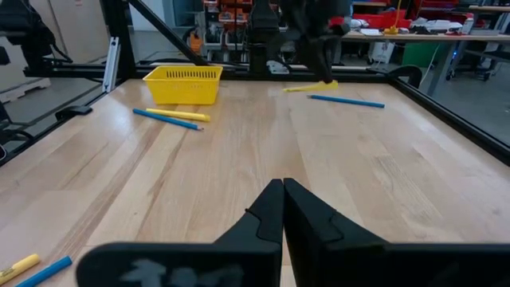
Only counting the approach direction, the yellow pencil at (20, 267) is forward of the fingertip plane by 70 mm.
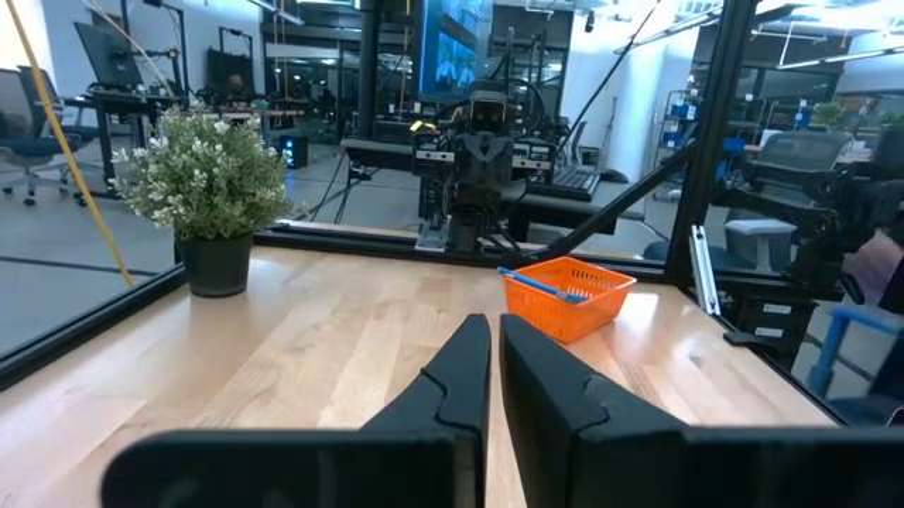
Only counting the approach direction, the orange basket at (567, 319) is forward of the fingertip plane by 369 mm.
